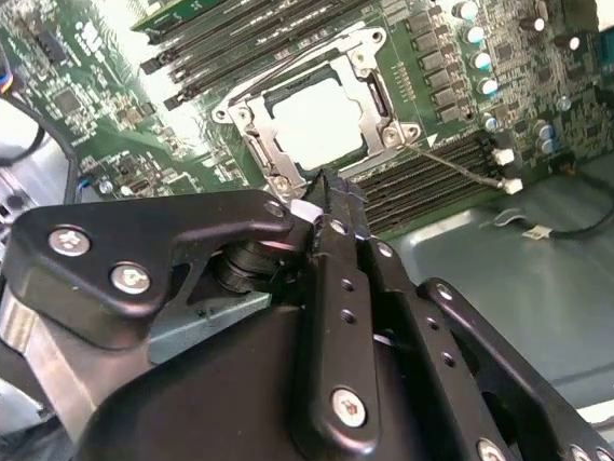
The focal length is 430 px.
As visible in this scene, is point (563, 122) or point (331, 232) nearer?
point (331, 232)

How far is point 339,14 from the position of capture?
0.698ft

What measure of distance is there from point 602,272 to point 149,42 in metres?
0.24

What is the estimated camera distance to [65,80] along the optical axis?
23.1 cm

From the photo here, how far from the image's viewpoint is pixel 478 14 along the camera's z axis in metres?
0.21

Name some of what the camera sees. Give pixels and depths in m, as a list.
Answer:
- cpu [317, 121]: 0.234 m

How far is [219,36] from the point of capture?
0.710 ft

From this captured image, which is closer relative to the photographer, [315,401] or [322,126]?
[315,401]

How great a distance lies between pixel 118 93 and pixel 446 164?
0.19m

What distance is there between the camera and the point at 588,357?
16.7cm

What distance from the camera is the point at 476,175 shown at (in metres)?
0.26

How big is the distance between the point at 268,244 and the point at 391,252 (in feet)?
0.13

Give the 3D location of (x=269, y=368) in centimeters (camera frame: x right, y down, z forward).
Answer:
(-0.6, 2.3, 7.1)

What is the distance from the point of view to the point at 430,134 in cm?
24.6

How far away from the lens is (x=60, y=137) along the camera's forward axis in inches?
9.36

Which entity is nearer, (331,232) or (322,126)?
(331,232)

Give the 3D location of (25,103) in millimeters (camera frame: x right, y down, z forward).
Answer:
(-156, -71, 232)

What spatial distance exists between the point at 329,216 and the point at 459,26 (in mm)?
151
